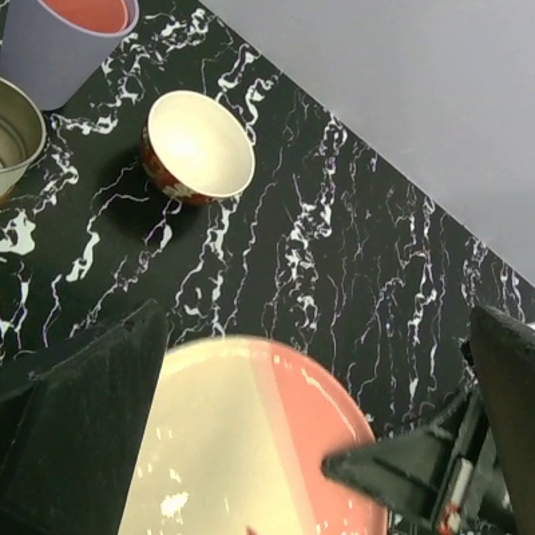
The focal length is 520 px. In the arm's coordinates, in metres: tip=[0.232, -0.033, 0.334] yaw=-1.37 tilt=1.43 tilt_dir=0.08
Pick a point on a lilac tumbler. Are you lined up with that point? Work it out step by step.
Lilac tumbler: at (74, 4)
Spot straight below the gripper: (20, 449)
Offset right in the picture ≈ -0.072 m, ignoring height (the point only appears right of the landing spot because of the viewpoint)
Offset up in the picture ≈ 0.331 m
Picture right, in the arm's axes = (cos(yaw), sin(yaw)) = (cos(-1.37), sin(-1.37)) = (0.199, -0.980)
Picture up, in the arm's axes = (-sin(yaw), cos(yaw)) = (0.980, 0.199)
Move = offset right × picture right + offset up × picture up = -0.072 × (0.199, -0.980) + 0.331 × (0.980, 0.199) = (0.310, 0.136) m
Target = tip + move = (0.232, -0.033) + (0.310, 0.136) = (0.542, 0.103) m
Length of the move = √(0.310² + 0.136²) = 0.339 m
Lined up (within 0.02 m)? 0.339 ≥ 0.02, so no
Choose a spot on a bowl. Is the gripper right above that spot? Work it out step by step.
Bowl: at (195, 146)
Spot straight below the gripper: (20, 449)
Offset right in the picture ≈ 0.077 m
Offset up in the picture ≈ 0.302 m
Picture right, in the arm's axes = (cos(yaw), sin(yaw)) = (cos(-1.37), sin(-1.37)) = (0.199, -0.980)
Picture up, in the arm's axes = (-sin(yaw), cos(yaw)) = (0.980, 0.199)
Move = offset right × picture right + offset up × picture up = 0.077 × (0.199, -0.980) + 0.302 × (0.980, 0.199) = (0.311, -0.015) m
Target = tip + move = (0.232, -0.033) + (0.311, -0.015) = (0.543, -0.048) m
Length of the move = √(0.311² + (-0.015)²) = 0.311 m
Lined up (within 0.02 m)? 0.311 ≥ 0.02, so no
